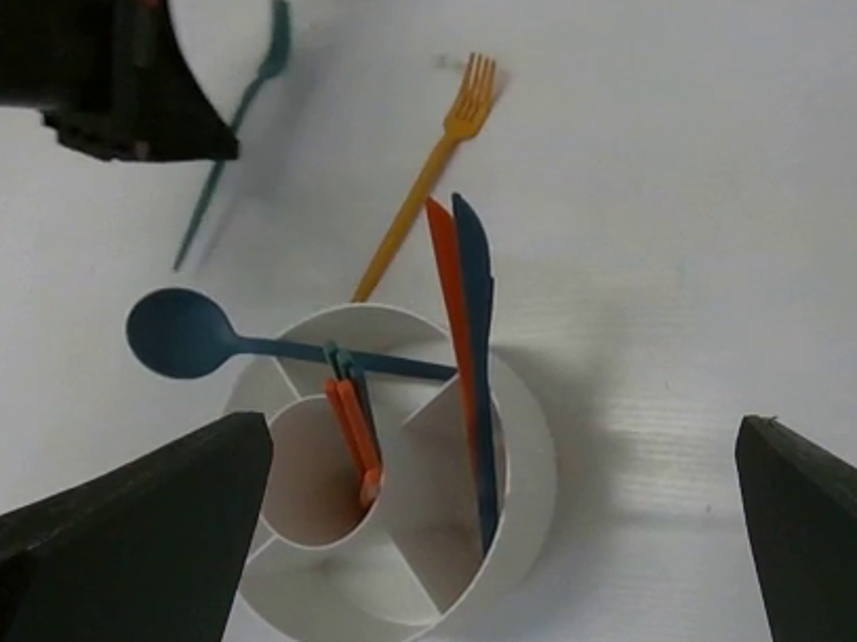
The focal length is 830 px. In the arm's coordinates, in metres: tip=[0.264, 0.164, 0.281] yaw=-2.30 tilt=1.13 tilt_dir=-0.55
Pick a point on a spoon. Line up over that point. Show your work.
Spoon: pixel (182, 335)
Spot straight below the gripper: (721, 491)
Offset right in the picture ≈ -0.210 m
Offset up in the picture ≈ 0.063 m
Picture right, in the arm's axes = (cos(yaw), sin(yaw)) = (cos(-2.30), sin(-2.30)) = (-0.666, -0.746)
Picture up, in the arm's axes = (-sin(yaw), cos(yaw)) = (0.746, -0.666)
Move = offset right · picture right + offset up · picture up = -0.210 · (-0.666, -0.746) + 0.063 · (0.746, -0.666) = (0.187, 0.115) m
Target = tip + move = (0.264, 0.164) + (0.187, 0.115) = (0.451, 0.279) m
Distance to move = √(0.187² + 0.115²) = 0.220 m
Lined up before moving (within 0.02 m)? 0.220 ≥ 0.02, so no
